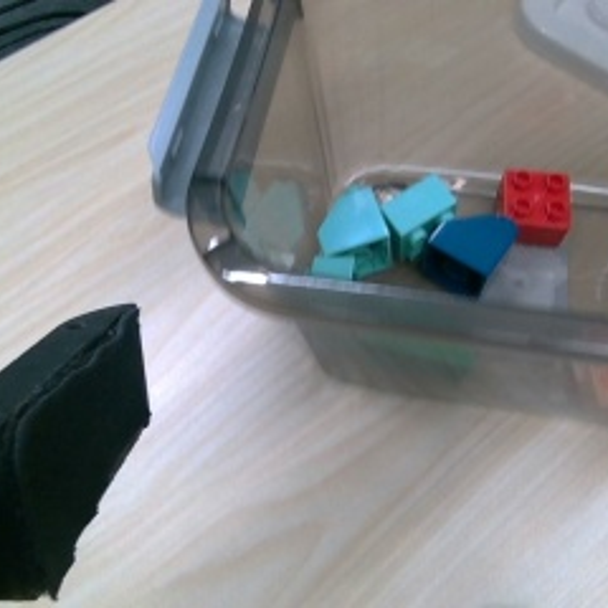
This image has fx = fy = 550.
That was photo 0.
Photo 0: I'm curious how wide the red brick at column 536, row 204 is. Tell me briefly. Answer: 35 mm, roughly.
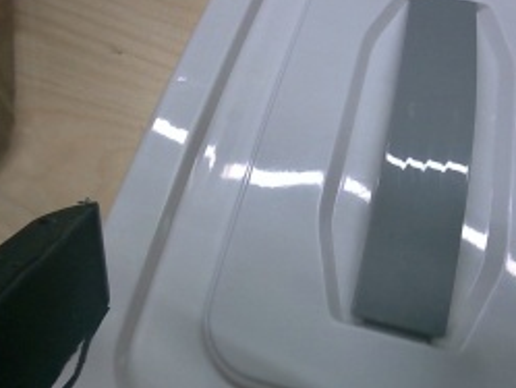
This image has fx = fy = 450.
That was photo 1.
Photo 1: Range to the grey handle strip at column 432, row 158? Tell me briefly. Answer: The camera is 134 mm from the grey handle strip at column 432, row 158.
